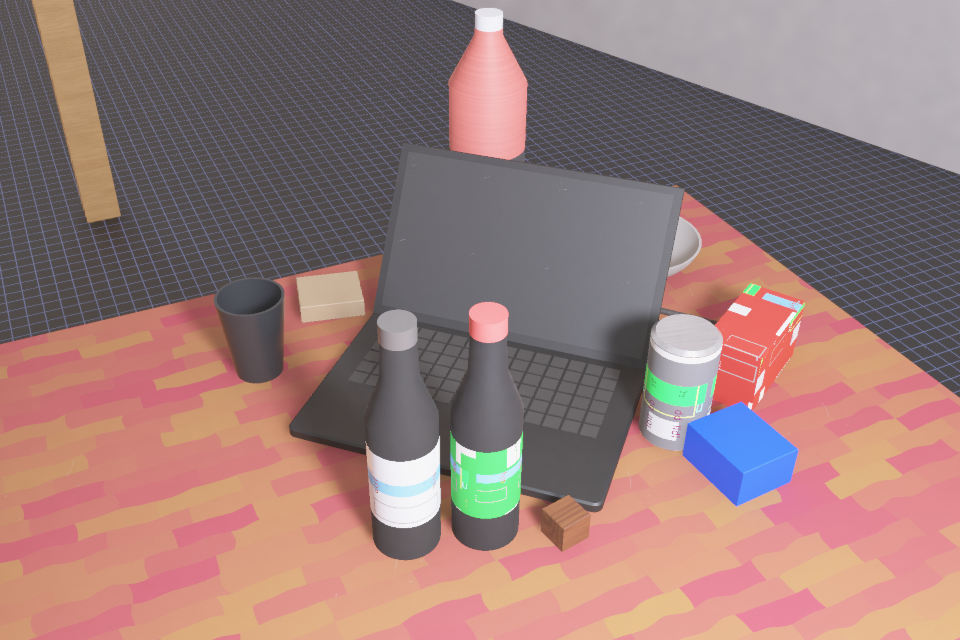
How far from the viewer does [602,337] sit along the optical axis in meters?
1.088

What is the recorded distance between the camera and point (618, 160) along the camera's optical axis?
124.90 inches

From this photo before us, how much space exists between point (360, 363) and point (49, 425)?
0.314 meters

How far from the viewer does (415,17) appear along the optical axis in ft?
13.857

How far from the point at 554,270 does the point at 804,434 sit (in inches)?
12.06

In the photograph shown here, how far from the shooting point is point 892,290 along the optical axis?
259.1 centimetres

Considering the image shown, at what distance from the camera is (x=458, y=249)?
1.129m

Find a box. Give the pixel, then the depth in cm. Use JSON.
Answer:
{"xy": [739, 453], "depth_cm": 92.8}

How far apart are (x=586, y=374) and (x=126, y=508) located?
469 millimetres

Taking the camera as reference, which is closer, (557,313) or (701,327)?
(701,327)

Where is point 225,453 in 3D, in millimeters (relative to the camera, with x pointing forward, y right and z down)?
(984, -245, 129)

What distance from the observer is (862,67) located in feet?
10.501

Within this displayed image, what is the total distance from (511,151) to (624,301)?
21.9cm

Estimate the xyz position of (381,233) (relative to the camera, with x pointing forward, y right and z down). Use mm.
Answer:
(2798, -270, -237)

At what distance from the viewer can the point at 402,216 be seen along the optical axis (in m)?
1.145

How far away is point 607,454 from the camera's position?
97.0 cm

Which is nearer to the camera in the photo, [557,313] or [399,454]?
[399,454]

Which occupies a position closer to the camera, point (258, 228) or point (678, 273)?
point (678, 273)
